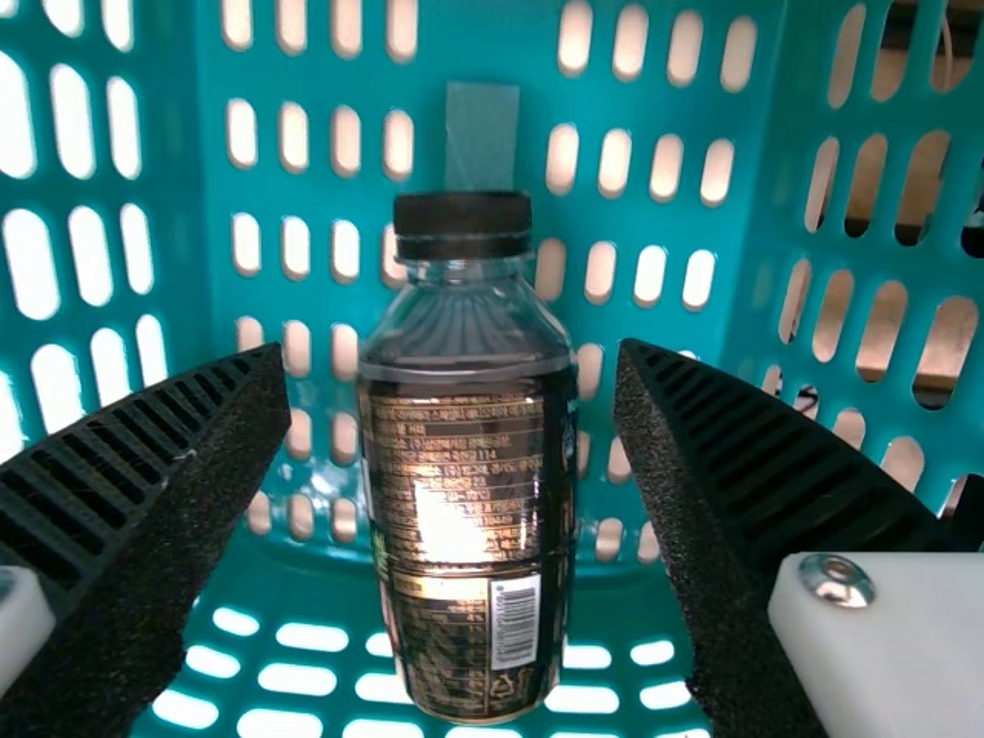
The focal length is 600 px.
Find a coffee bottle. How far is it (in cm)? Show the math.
Position in the image: (471, 494)
Opposite edges: (362, 458), (572, 458)
Span in pixels = 572 - 362 = 210 px
Real span ≈ 6.2 cm
Distance = focal length × real span / span in pixels = 600 × 6.2 / 210 = 17.7 cm
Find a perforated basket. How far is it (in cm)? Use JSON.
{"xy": [644, 291], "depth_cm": 22.4}
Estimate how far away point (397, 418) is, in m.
0.165
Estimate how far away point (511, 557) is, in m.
0.175
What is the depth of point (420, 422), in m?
0.164
